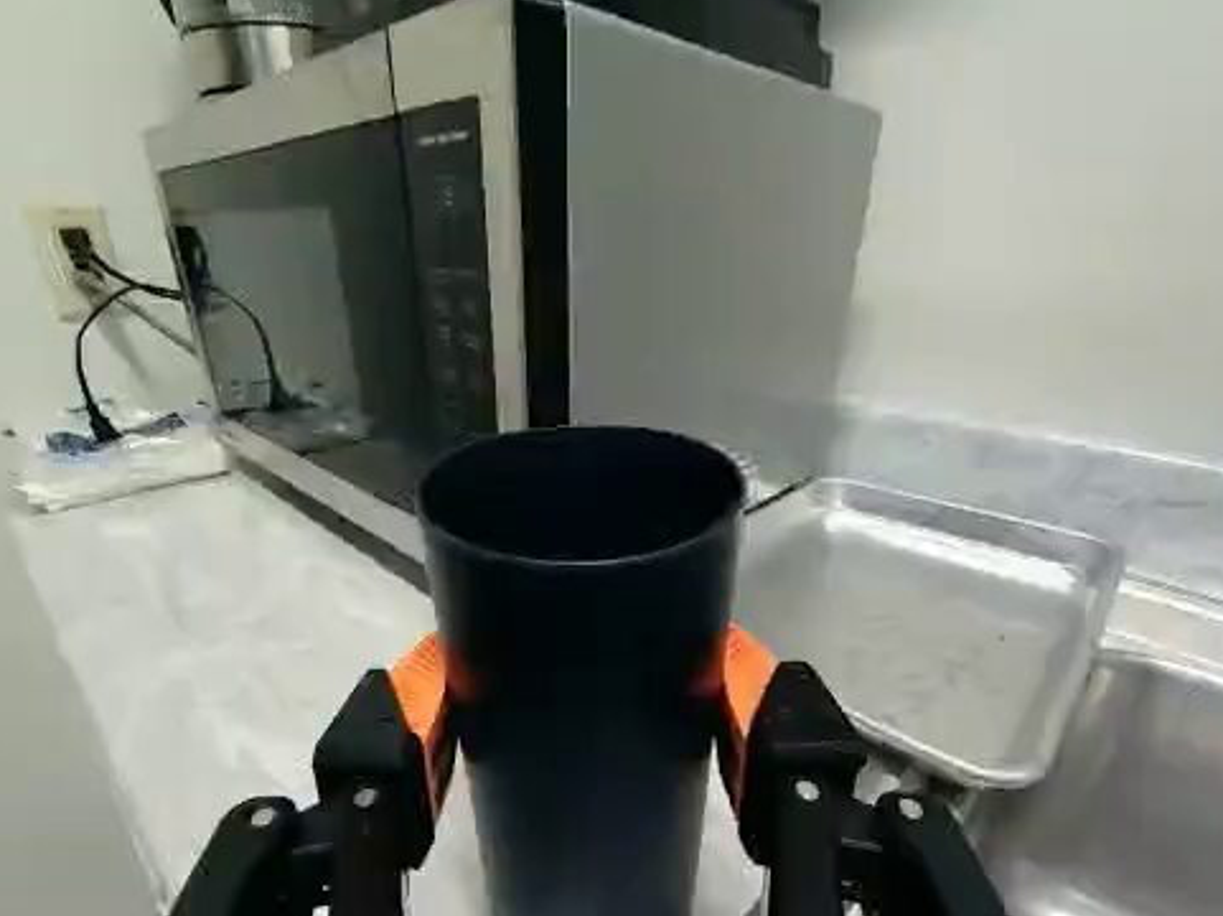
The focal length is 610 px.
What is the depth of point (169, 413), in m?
0.73
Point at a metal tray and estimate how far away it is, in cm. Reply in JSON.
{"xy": [929, 611], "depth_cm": 43.2}
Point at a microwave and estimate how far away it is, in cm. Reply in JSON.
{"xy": [700, 227], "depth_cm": 34.2}
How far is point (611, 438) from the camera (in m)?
0.17
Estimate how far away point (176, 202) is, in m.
0.53
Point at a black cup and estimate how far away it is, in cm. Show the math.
Position in the image: (593, 764)
Opposite edges: (453, 723), (715, 723)
Apparent size = 715 - 453 = 262 px
Actual size ≈ 6.2 cm
Depth = focal length · actual size / apparent size = 610 · 6.2 / 262 = 14.4 cm
